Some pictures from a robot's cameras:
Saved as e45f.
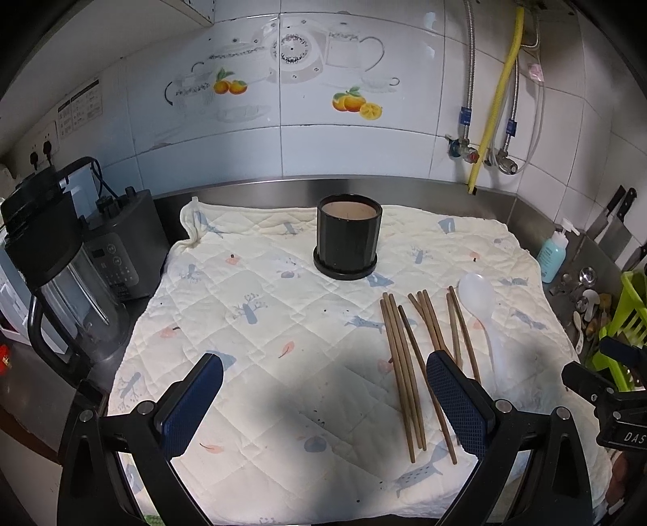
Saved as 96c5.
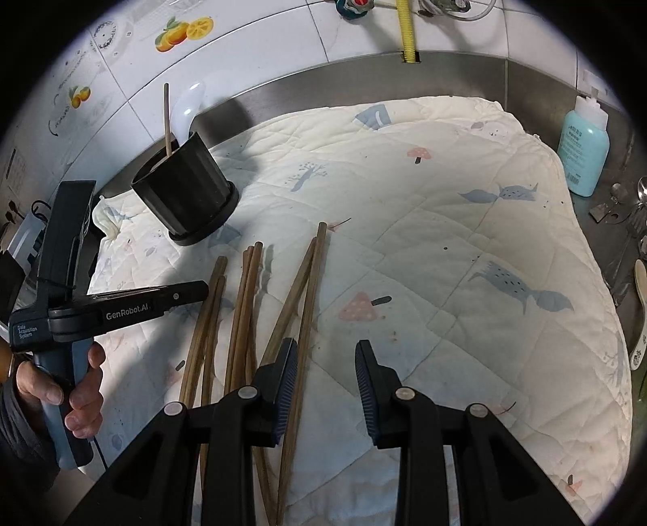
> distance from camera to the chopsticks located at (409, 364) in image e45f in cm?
29.0cm
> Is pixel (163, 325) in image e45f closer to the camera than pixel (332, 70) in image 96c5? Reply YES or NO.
NO
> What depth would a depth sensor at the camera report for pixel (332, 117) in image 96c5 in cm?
29.7cm
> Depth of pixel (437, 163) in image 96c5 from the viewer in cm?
23.1cm
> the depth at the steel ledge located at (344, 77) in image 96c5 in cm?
26.7cm
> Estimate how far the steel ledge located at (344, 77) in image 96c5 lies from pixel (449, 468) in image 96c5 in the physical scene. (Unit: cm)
43.0cm
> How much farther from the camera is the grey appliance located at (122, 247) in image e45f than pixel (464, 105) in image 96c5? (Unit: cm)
3.9cm
